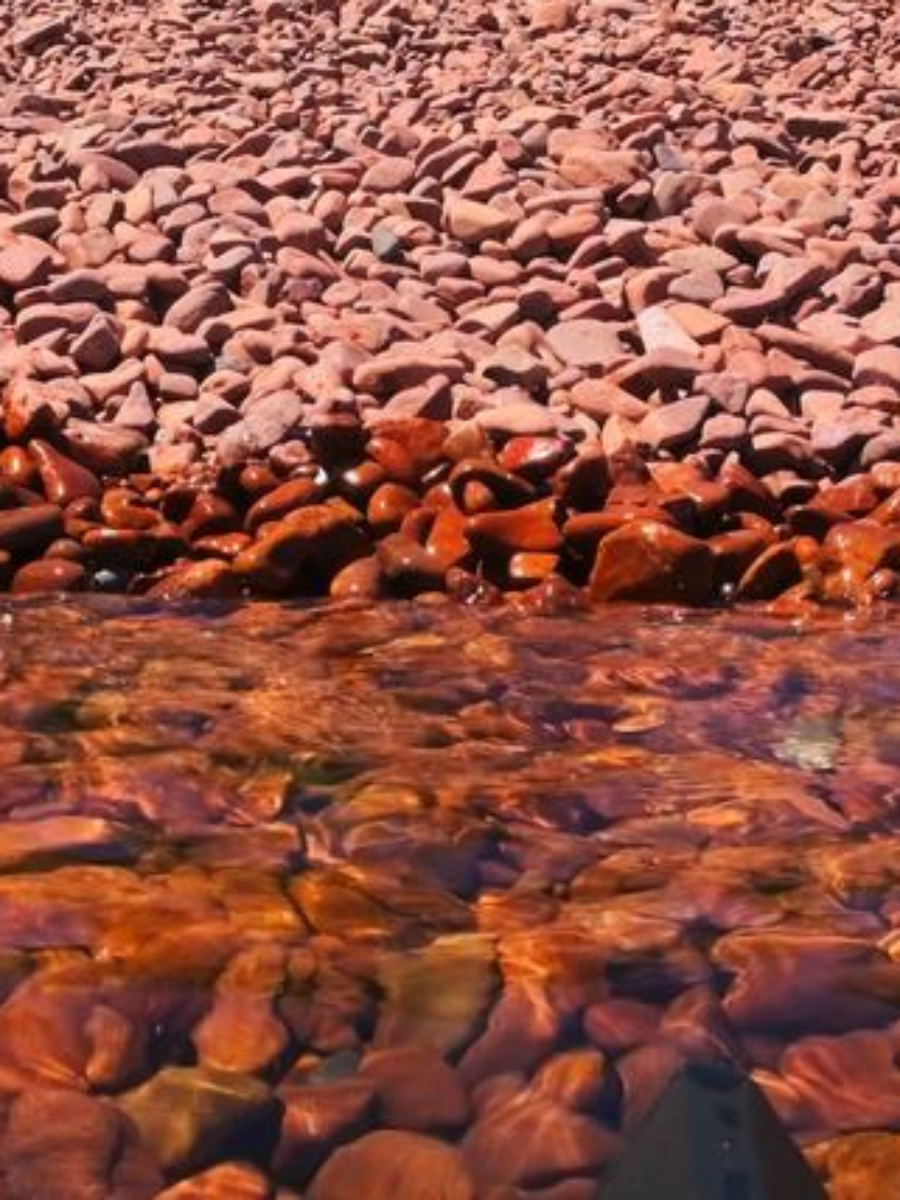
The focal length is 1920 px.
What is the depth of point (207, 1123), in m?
2.125
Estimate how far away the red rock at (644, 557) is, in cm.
455.9
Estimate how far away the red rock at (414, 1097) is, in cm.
216.0
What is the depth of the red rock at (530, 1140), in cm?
206.6
